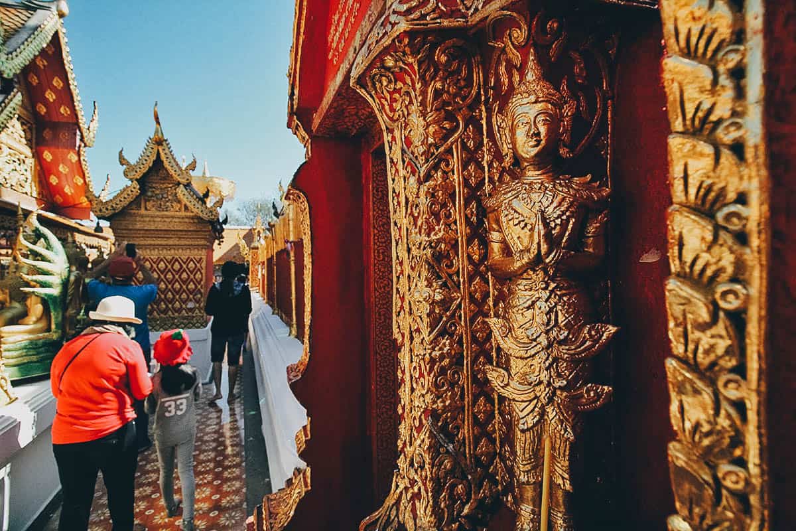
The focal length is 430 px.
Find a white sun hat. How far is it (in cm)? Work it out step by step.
Location: (115, 310)
Edges: (88, 312), (134, 311)
Apparent size = √((134 - 88)² + (312 - 311)²) = 46 px
Physical size ≈ 29.6 cm
Distance = focal length · physical size / apparent size = 430 · 29.6 / 46 = 276.7 cm
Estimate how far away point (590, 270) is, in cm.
137.7
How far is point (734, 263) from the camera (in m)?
0.953
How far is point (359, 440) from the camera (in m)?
2.468
